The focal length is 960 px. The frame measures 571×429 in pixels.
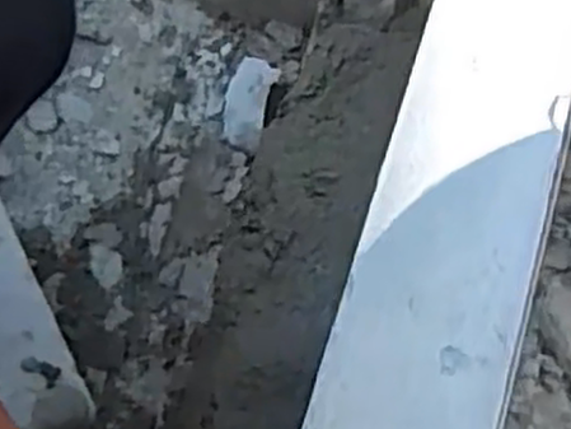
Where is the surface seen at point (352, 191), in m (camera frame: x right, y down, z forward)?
(0.040, -0.014, 0.565)

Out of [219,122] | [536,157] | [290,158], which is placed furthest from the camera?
[219,122]

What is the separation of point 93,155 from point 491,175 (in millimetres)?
516

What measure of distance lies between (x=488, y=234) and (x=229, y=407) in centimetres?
18.6

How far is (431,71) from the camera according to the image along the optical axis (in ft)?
1.480

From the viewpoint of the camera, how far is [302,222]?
56.3 cm

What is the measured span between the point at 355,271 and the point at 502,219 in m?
0.070

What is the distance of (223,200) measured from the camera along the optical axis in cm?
77.0

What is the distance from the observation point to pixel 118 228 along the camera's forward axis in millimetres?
837

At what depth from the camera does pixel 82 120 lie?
2.877 feet

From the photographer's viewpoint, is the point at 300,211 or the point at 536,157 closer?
the point at 536,157

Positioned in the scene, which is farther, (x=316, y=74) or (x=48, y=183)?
(x=48, y=183)

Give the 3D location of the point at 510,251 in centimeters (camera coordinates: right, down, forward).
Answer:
(9.7, 1.6, 41.3)

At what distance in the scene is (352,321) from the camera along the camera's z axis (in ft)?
1.312

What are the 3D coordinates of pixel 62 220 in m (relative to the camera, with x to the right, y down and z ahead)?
(-0.199, 0.006, 0.861)

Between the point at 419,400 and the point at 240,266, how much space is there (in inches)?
7.81

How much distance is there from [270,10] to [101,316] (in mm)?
297

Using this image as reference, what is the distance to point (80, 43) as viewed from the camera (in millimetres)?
871

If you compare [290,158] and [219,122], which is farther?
[219,122]

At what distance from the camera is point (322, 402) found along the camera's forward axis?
38.6 cm

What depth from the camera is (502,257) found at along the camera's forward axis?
0.411 m

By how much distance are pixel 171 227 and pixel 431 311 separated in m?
0.420

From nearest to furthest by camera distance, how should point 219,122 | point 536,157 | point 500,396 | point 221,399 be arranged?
point 500,396, point 536,157, point 221,399, point 219,122
